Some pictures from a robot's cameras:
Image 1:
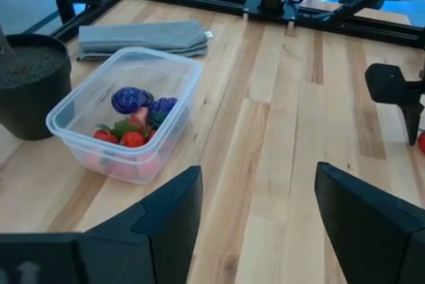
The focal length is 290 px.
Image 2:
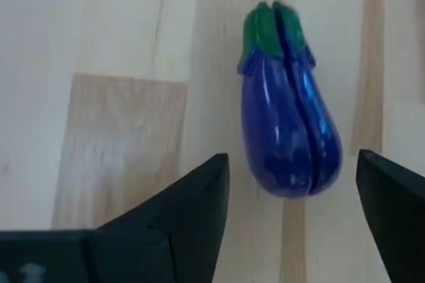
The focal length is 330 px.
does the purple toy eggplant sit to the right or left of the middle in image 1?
Left.
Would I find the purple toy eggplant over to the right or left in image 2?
Right.
